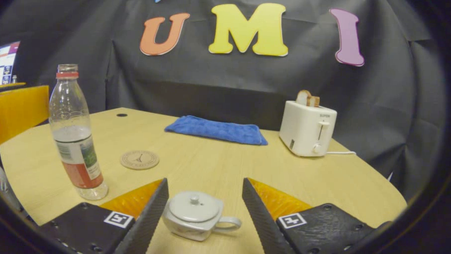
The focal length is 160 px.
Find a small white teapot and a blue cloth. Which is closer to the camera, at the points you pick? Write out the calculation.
Small white teapot: at (194, 214), depth ≈ 13.0 cm
Blue cloth: at (217, 129), depth ≈ 59.0 cm
Comparison: 13.0 < 59.0
Answer: small white teapot
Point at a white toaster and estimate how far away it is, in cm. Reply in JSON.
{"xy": [307, 128], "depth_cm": 39.5}
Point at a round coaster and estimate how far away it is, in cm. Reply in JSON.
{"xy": [140, 160], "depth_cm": 34.2}
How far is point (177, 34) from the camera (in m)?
0.80
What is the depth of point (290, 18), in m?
0.51
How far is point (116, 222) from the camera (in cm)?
6.3
